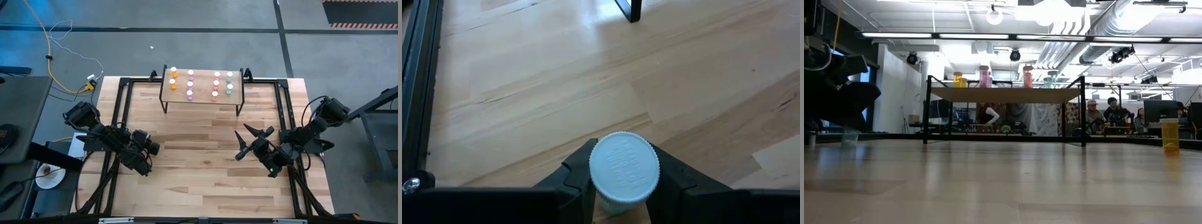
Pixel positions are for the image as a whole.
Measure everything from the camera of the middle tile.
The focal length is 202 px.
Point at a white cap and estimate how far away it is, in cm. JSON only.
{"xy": [592, 175], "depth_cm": 7.0}
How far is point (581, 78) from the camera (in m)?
0.175
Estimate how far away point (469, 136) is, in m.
0.158
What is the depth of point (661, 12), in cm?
20.8
